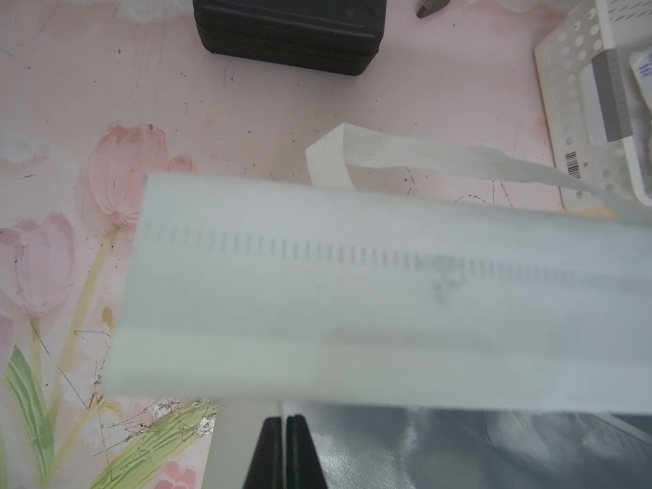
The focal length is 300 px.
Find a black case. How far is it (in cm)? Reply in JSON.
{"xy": [317, 34], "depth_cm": 29.6}
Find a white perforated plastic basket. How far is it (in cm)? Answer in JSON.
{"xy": [599, 117], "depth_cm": 30.9}
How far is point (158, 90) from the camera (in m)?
0.34
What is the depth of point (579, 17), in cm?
31.0
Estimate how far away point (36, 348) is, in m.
0.32
